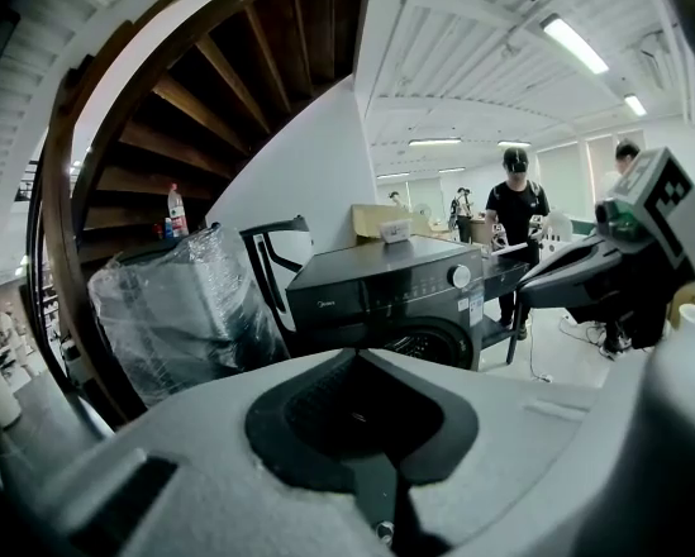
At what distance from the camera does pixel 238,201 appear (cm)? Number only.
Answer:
164.5
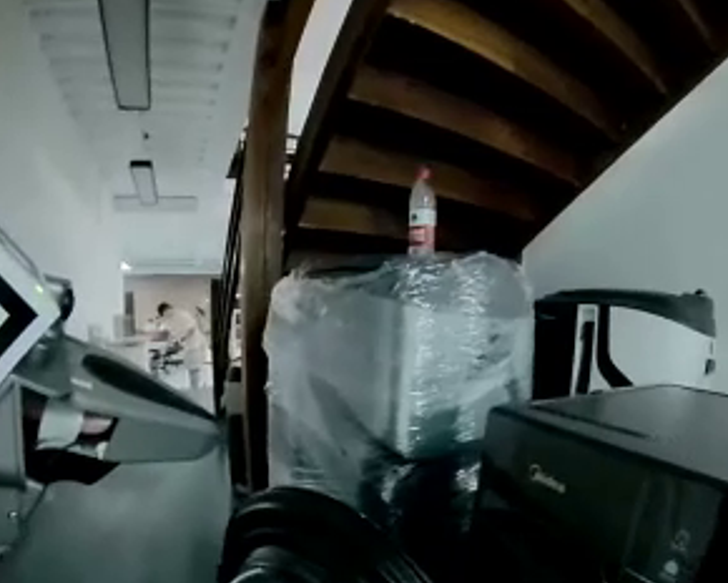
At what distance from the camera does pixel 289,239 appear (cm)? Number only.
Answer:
165.9
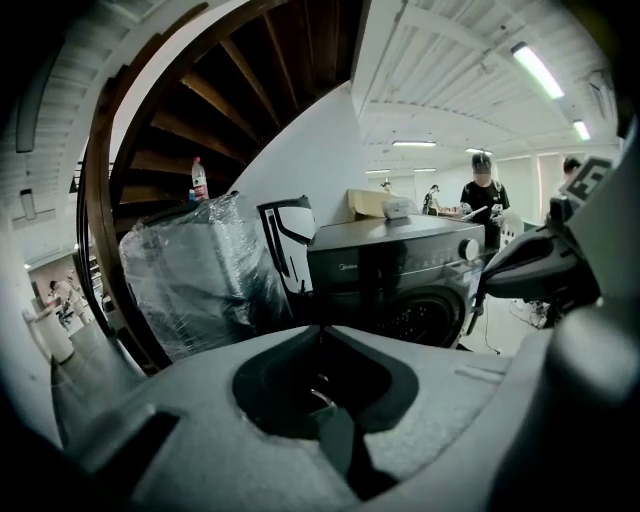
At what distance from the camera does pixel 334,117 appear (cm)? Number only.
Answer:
141.9
